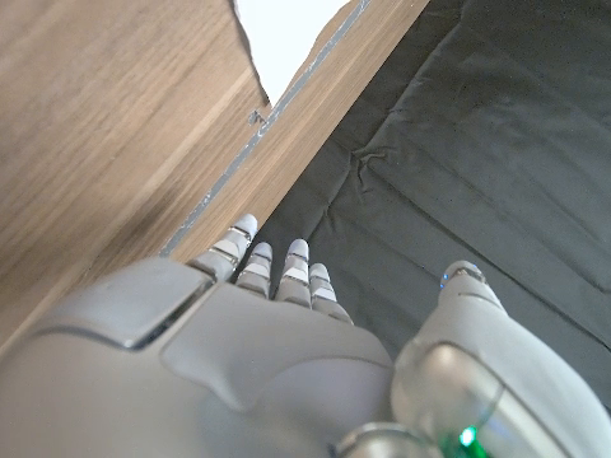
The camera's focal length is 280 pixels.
Say whether the surface at (537, 271) is located less than 20 cm from the camera that shot this. (Y/N)
N

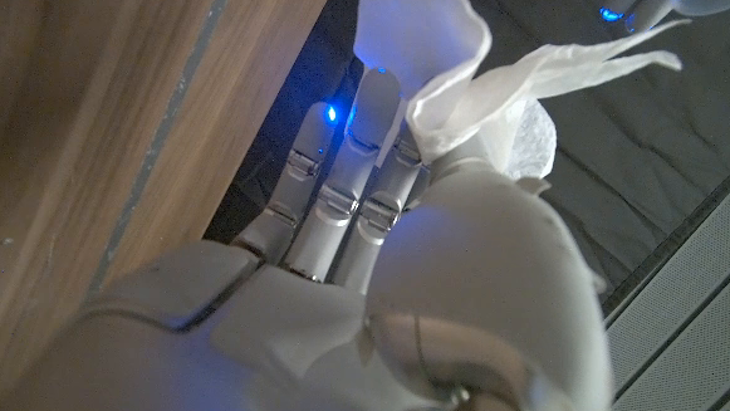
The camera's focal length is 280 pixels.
Say whether the surface at (215, 137) is located less than 90 cm from the camera that shot this. (Y/N)
Y

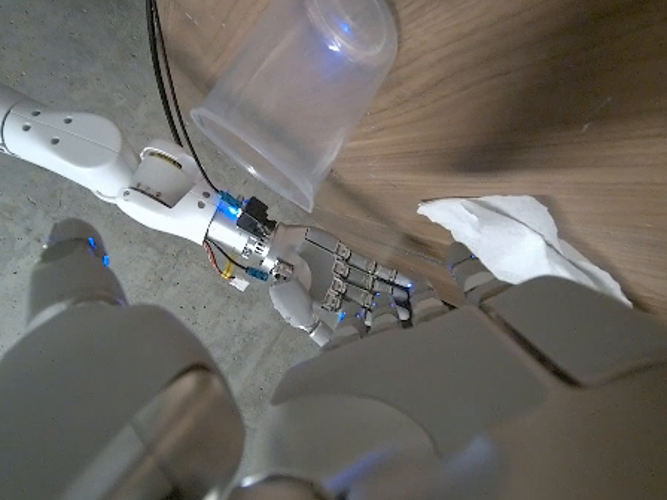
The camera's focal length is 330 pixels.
Say whether the surface at (629, 255) is located less than 50 cm from the camera that shot this. (Y/N)
Y

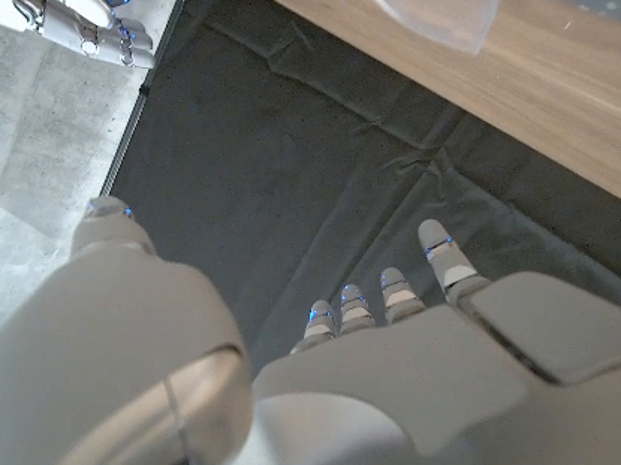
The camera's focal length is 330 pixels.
Say whether the surface at (496, 59) is located less than 76 cm from the camera that shot this. (Y/N)
Y

